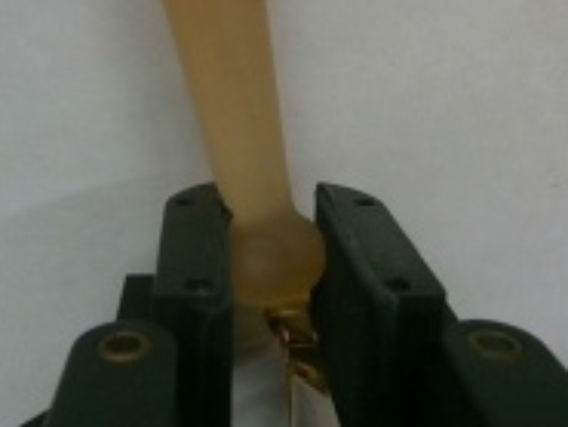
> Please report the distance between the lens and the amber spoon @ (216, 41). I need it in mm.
The camera is 85 mm from the amber spoon @ (216, 41).
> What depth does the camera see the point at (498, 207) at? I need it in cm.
Around 12.1 cm.
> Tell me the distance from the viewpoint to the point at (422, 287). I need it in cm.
Looks like 7.4 cm.
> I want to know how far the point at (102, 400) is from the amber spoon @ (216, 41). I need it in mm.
About 48 mm, straight-line.
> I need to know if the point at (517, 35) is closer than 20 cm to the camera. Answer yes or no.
yes
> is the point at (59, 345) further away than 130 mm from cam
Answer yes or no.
no
